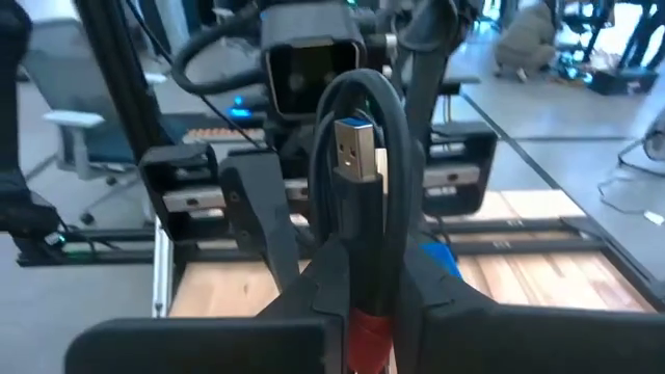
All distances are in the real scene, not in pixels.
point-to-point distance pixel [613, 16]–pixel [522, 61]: 1.0 m
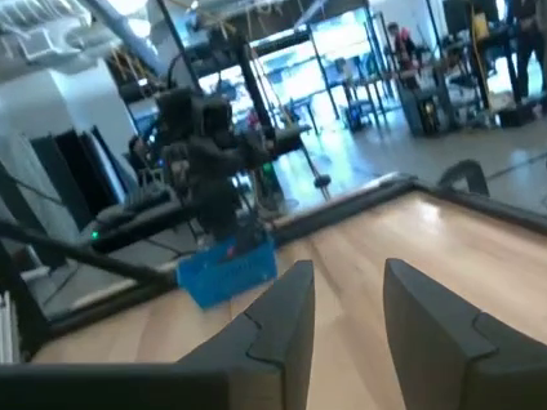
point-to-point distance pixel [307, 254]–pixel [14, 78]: 5.4 m
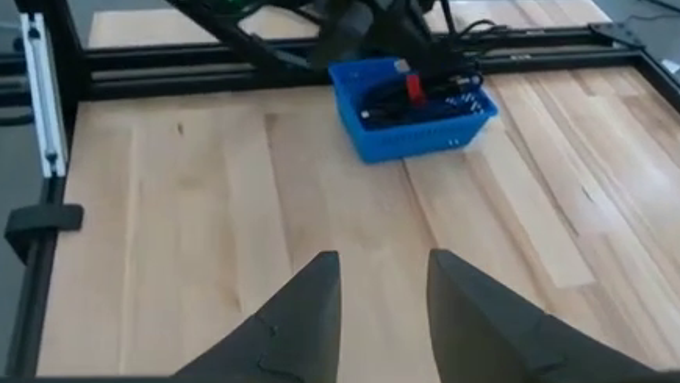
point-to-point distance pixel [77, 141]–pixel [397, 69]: 0.3 m
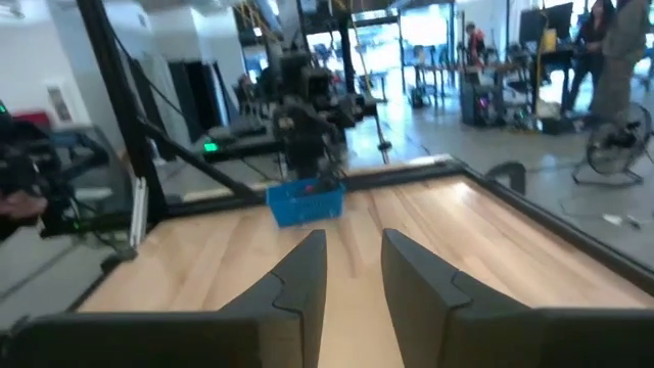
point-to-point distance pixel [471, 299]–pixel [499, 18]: 5.3 m
